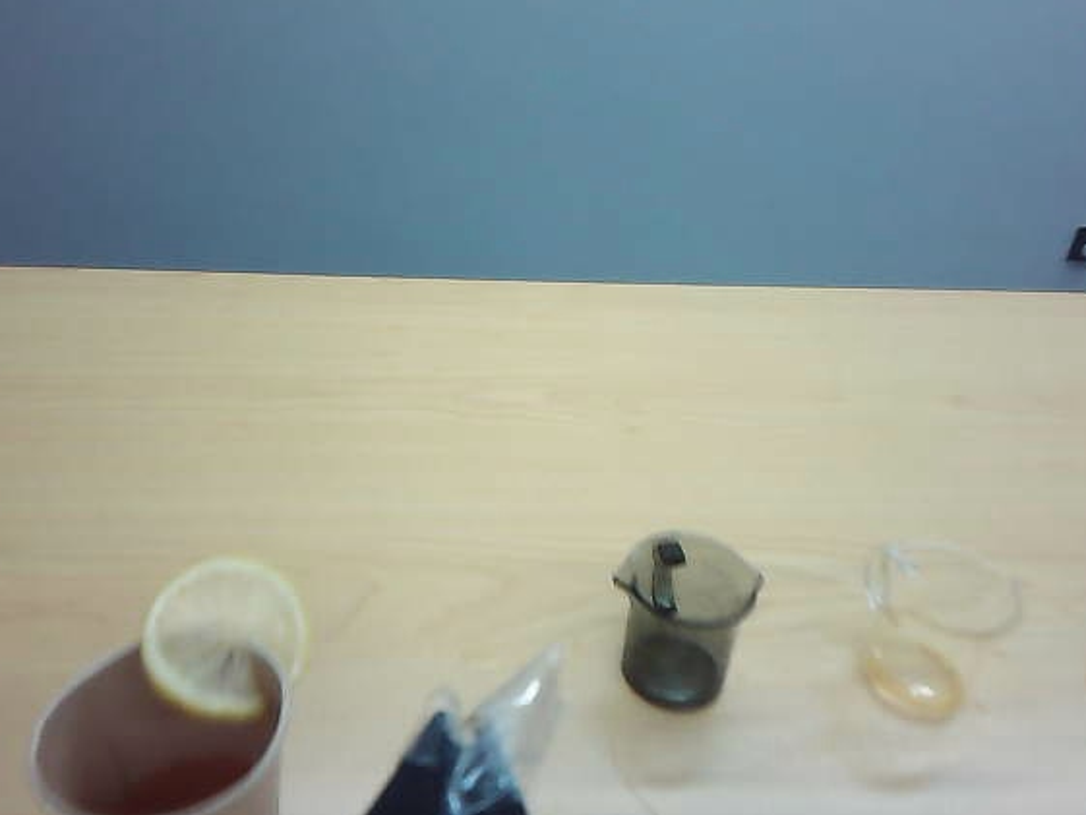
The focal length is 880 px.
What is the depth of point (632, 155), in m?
1.671
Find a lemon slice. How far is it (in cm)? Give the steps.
Pixel: (223, 635)
Edge pixels: (163, 693), (286, 581)
Size in pixels = √((286 - 163)² + (693 - 581)²) = 166 px
Real size ≈ 5.7 cm
Distance = focal length × real size / size in pixels = 880 × 5.7 / 166 = 30.2 cm
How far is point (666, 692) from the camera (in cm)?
40.3
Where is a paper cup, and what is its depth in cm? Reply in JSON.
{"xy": [159, 783], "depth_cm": 31.7}
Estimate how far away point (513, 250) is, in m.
1.724
